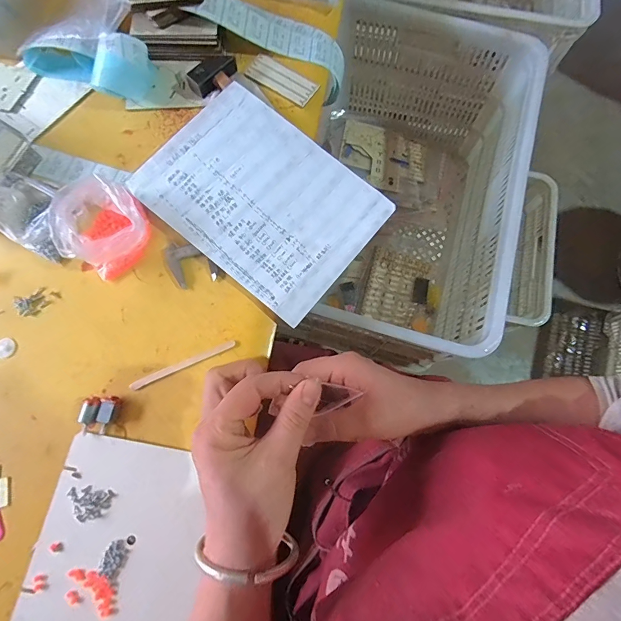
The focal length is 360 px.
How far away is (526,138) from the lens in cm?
57.5

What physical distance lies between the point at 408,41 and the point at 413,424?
79.6 centimetres

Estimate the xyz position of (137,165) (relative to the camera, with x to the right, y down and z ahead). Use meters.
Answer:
(-0.226, -0.193, 0.486)

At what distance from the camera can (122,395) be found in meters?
0.415

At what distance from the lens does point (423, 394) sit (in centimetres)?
30.9

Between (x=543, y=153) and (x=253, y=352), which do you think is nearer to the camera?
(x=253, y=352)

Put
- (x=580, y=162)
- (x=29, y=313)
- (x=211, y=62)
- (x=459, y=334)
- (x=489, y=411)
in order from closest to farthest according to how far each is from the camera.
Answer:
(x=489, y=411)
(x=29, y=313)
(x=211, y=62)
(x=459, y=334)
(x=580, y=162)

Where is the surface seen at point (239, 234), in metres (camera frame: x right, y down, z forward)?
(-0.085, -0.092, 0.441)

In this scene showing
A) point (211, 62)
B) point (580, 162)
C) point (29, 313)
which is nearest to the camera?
point (29, 313)

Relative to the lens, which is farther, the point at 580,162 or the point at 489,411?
the point at 580,162

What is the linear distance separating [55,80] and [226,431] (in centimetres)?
57.5

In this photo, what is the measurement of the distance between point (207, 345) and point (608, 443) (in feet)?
1.225

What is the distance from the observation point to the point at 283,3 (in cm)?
53.7

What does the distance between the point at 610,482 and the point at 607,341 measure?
1.226 metres

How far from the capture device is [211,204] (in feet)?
1.471

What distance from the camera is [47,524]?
0.386 m

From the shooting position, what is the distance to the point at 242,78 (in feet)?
1.663

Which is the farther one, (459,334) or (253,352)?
(459,334)

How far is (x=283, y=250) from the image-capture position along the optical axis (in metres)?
0.440

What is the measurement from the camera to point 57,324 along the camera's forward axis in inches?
17.24

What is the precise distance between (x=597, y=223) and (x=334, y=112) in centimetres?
97.7

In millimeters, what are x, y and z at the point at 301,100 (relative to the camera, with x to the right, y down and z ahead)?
(-11, -296, 500)
